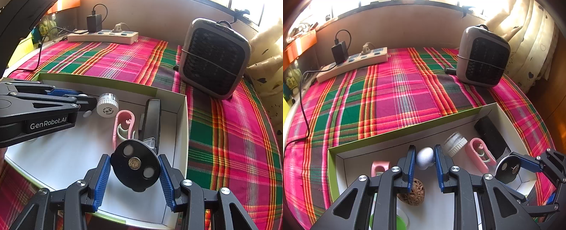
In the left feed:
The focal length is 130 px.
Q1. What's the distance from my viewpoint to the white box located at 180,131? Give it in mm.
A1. 145 mm

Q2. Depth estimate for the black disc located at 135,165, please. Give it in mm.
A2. 105 mm

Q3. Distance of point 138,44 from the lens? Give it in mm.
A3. 370 mm

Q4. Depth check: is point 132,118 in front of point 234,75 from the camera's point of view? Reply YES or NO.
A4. YES

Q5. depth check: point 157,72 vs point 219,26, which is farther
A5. point 157,72

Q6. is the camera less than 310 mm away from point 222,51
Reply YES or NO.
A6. YES

